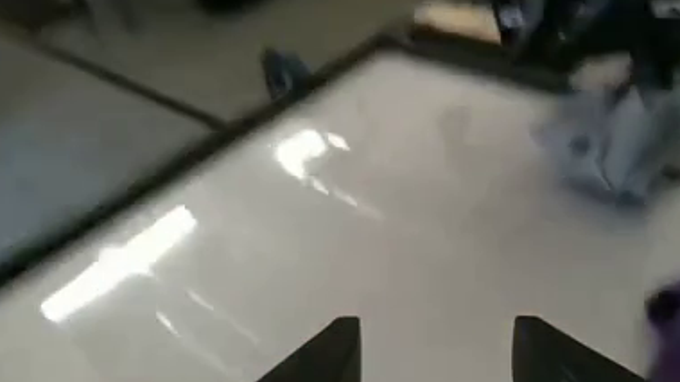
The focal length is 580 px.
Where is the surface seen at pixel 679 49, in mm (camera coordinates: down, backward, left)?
(-107, -425, -255)

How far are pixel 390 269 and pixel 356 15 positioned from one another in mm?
3061

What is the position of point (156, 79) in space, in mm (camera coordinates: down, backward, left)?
(-542, -3021, 895)

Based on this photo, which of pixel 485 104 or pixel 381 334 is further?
pixel 485 104

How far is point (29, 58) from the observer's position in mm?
3422

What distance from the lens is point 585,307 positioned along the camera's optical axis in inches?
17.01

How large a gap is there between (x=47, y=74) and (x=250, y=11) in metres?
1.158

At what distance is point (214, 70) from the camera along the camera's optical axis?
3.017 metres

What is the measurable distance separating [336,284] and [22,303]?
0.280 metres

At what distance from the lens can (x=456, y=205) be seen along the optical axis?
553mm

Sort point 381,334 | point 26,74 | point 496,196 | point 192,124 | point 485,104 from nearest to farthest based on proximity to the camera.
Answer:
point 381,334 → point 496,196 → point 485,104 → point 192,124 → point 26,74

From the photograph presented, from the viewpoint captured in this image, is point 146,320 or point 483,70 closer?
point 146,320

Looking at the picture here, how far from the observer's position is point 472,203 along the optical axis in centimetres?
55.0

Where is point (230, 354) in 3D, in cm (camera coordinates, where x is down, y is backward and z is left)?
(12.7, -44.8, 8.4)

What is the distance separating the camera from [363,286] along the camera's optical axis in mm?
486

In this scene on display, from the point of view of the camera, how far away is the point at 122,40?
11.393 ft

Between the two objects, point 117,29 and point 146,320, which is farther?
point 117,29

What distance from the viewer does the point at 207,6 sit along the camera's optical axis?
3.779m

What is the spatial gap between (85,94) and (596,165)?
2.914 m

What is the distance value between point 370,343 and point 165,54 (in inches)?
121.19

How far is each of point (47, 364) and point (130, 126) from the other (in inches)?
92.64

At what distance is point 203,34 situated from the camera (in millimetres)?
3412

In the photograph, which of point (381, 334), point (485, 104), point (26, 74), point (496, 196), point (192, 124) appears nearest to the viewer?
point (381, 334)
